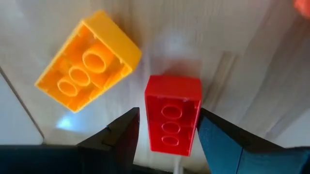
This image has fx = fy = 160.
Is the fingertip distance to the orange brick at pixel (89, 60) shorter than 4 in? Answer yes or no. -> yes
